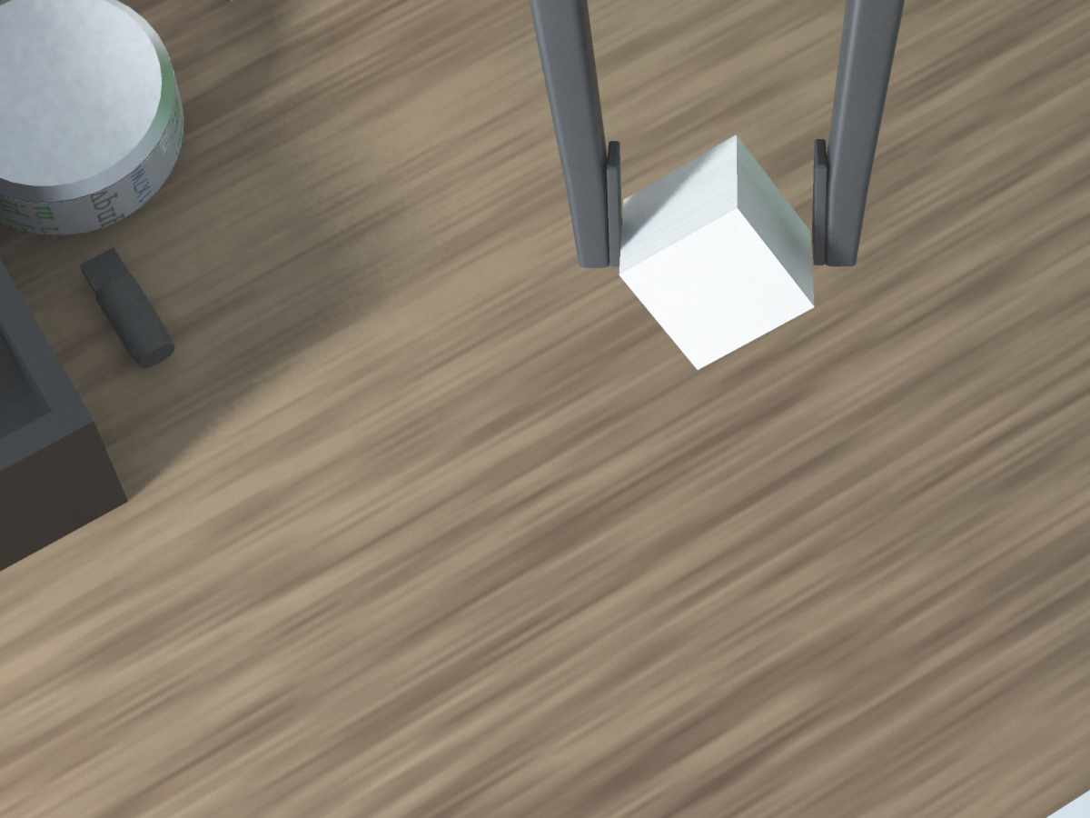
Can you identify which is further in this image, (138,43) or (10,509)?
(138,43)

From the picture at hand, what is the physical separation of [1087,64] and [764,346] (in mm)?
167

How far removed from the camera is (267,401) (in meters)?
0.86

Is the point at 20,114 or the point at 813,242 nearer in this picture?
the point at 813,242

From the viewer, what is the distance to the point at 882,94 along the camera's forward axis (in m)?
0.49

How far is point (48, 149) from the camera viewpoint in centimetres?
85.5

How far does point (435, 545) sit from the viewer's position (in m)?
0.84

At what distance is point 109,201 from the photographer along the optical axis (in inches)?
34.00

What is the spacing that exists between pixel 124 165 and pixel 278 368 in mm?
87

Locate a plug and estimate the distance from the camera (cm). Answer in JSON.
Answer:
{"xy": [128, 309], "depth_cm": 85.7}

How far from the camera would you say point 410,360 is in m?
0.87

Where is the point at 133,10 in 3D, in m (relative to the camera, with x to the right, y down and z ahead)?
(-0.146, -0.141, 0.880)

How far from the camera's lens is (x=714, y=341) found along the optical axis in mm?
519

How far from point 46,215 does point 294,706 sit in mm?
193

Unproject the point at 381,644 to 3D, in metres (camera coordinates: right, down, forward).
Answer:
(-0.054, 0.079, 0.827)

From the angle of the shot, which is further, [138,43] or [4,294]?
[138,43]

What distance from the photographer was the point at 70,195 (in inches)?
33.55

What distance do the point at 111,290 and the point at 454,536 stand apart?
148 millimetres
